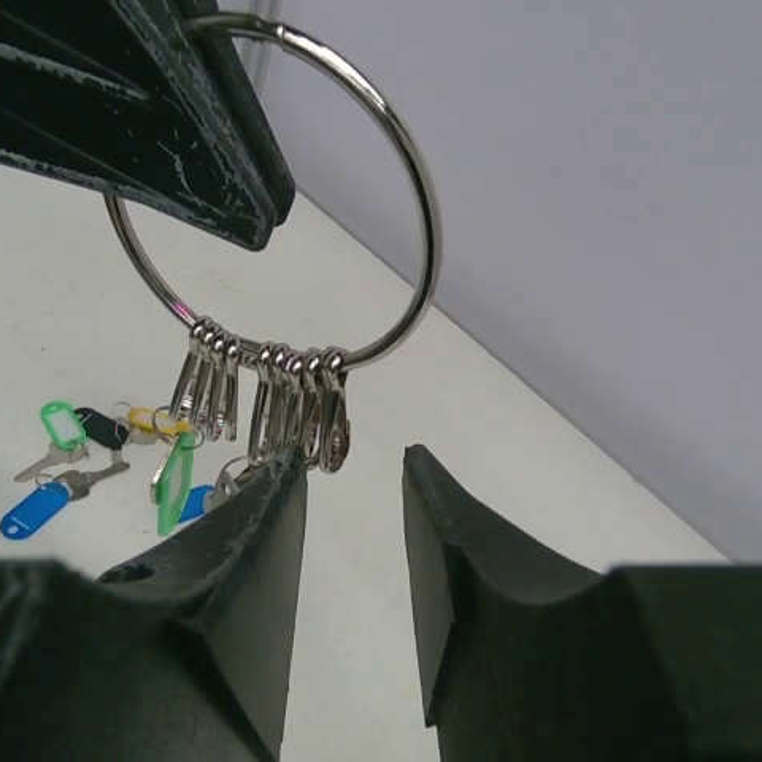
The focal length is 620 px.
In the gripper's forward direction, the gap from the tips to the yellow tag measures 21 centimetres.
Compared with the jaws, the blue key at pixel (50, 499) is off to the left.
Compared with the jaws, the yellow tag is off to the left.
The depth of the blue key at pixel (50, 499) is 42 centimetres.
